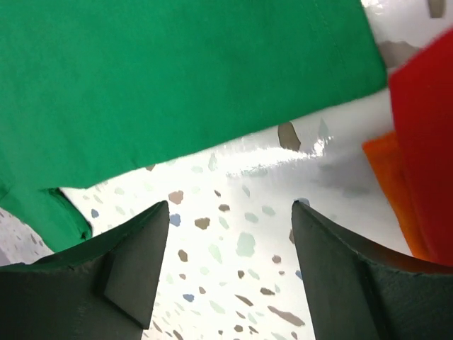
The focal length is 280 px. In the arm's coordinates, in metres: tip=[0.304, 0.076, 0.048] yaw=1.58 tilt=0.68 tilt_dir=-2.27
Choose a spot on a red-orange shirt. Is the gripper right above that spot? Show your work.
Red-orange shirt: pixel (425, 156)
Spot straight below the gripper: (261, 179)
Error right in the image ≈ 0.077 m
Error up in the image ≈ 0.047 m
Image right, in the arm's axes = (cos(yaw), sin(yaw)) = (cos(1.58), sin(1.58)) = (-0.009, 1.000)
Image up, in the arm's axes = (-sin(yaw), cos(yaw)) = (-1.000, -0.009)
Move = error right * image right + error up * image up = 0.077 * (-0.009, 1.000) + 0.047 * (-1.000, -0.009) = (-0.048, 0.077) m
Target = tip + move = (0.304, 0.076) + (-0.048, 0.077) = (0.256, 0.153) m
Length of the move = sqrt((-0.048)^2 + 0.077^2) = 0.091 m
Lined up (within 0.02 m)? 0.091 >= 0.02, so no
